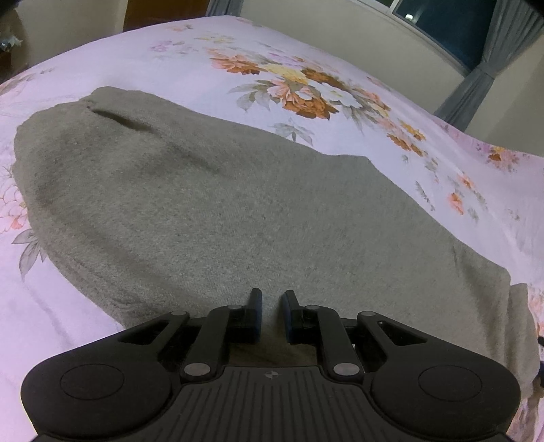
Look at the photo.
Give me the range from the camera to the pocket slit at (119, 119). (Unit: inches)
Approximately 6.5 inches
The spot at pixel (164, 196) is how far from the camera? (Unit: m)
Approximately 0.170 metres
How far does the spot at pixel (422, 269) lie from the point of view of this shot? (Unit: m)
Approximately 0.232 metres
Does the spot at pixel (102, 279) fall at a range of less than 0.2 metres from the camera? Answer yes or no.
Yes
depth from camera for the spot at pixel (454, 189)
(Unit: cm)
Approximately 44.6 centimetres
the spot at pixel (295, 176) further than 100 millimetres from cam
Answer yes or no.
Yes
